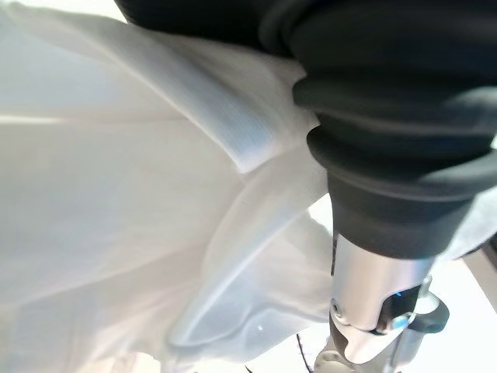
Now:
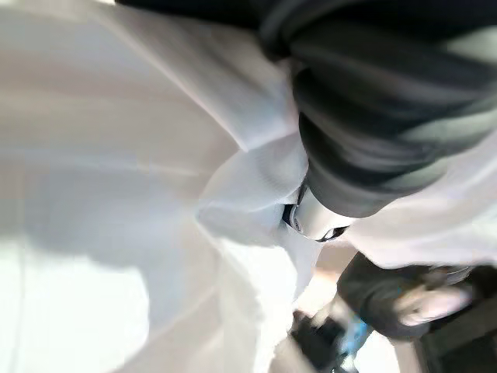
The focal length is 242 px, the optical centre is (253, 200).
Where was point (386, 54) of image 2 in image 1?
on the gripper
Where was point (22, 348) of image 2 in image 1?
out of view
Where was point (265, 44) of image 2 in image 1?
on the gripper
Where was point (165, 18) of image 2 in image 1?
moved
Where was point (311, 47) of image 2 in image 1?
on the gripper
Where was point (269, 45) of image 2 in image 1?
on the gripper
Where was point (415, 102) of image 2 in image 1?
on the gripper
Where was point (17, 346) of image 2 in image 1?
out of view
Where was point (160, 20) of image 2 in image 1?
moved
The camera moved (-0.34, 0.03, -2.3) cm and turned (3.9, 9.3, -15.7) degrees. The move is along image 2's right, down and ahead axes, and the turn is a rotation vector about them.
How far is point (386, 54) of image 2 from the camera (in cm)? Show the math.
Match in image 1: it moves with the camera, so can't triangulate
Depth by eye ≈ 4.5 cm
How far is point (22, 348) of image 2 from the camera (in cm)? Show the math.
Match in image 1: out of view, so can't triangulate
Depth by eye ≈ 9.7 cm
